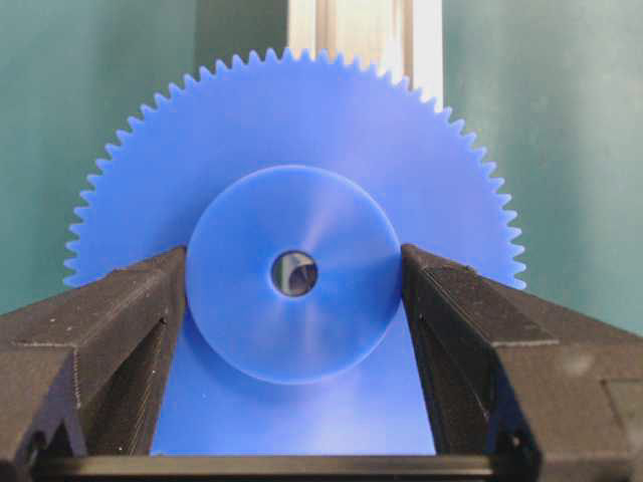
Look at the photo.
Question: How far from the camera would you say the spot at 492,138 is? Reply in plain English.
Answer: The spot at 492,138 is at a depth of 24.7 cm.

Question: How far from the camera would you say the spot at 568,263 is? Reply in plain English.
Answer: The spot at 568,263 is at a depth of 23.5 cm.

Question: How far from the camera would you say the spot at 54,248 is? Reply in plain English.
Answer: The spot at 54,248 is at a depth of 24.2 cm.

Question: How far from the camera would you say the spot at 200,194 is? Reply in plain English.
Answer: The spot at 200,194 is at a depth of 16.1 cm.

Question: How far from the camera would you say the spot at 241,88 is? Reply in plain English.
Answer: The spot at 241,88 is at a depth of 16.0 cm.

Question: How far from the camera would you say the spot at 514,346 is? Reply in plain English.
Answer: The spot at 514,346 is at a depth of 9.6 cm.

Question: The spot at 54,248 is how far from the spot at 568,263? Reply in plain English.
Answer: The direct distance between the spot at 568,263 and the spot at 54,248 works out to 19.2 cm.

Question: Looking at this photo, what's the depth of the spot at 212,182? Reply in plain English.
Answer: The photo places the spot at 212,182 at a depth of 16.1 cm.

